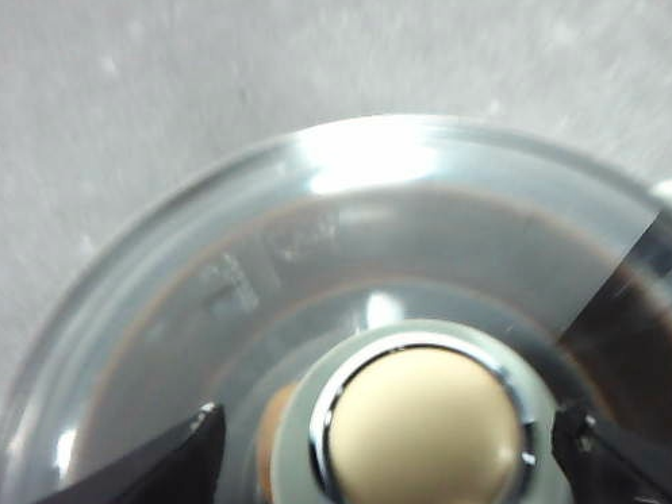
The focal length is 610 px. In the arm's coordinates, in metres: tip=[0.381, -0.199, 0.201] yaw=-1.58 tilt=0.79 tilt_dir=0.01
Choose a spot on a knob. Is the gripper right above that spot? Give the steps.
Knob: at (425, 449)
Where the gripper would land: (392, 423)
Gap right in the image: about 0.007 m
Gap up in the image: about -0.007 m
Image right, in the arm's axes = (cos(yaw), sin(yaw)) = (cos(-1.58), sin(-1.58)) = (-0.009, -1.000)
Image up, in the arm's axes = (-sin(yaw), cos(yaw)) = (1.000, -0.009)
Move = gap right * image right + gap up * image up = 0.007 * (-0.009, -1.000) + (-0.007) * (1.000, -0.009) = (-0.007, -0.007) m
Target = tip + move = (0.381, -0.199) + (-0.007, -0.007) = (0.374, -0.206) m
Distance to move = sqrt((-0.007)^2 + (-0.007)^2) = 0.010 m
Lined up (within 0.02 m)? 0.010 < 0.02, so yes
